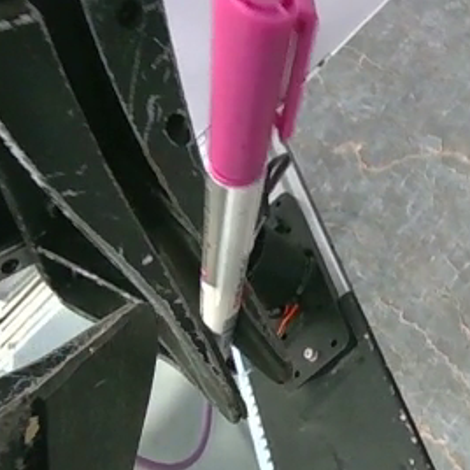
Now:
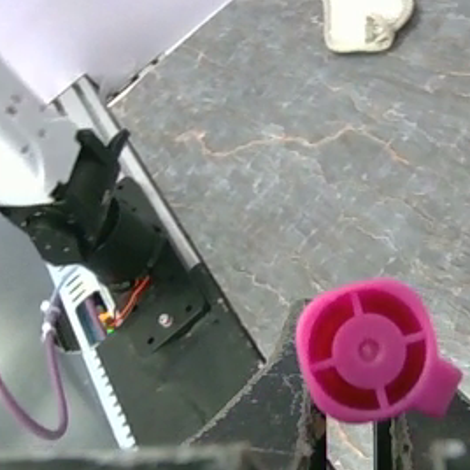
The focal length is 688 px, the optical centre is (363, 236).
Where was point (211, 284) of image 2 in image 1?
[358, 317]
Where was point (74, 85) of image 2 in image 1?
hidden
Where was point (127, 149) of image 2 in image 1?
[289, 168]
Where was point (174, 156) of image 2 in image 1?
[331, 170]
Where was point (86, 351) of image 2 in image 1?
[240, 376]
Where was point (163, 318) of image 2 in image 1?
[309, 352]
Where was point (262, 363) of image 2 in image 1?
[404, 414]
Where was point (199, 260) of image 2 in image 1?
[348, 288]
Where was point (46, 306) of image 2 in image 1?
hidden
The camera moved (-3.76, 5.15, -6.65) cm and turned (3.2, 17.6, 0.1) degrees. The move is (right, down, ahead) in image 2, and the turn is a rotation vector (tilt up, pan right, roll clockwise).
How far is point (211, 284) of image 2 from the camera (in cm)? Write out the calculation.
Match in image 1: (358, 317)
Lens distortion: small
Corrected for the turn = (358, 317) rotated by (-3.2, -17.6, -0.1) degrees = (138, 362)
Parallax in y = 362 - 284 = 78 px
Pixels from centre = 362 - 236 = 126 px
Depth = (focal length * move down - pixels from centre * move ahead) / parallax = (688 * 5.15 - 126 * (-6.65)) / 78 = (3543.2 - (-837.9)) / 78 = 4381.1 / 78 = 56.2 cm
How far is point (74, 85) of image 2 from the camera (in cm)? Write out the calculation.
Match in image 1: hidden, so can't triangulate
Estimated depth ~ 80.7 cm
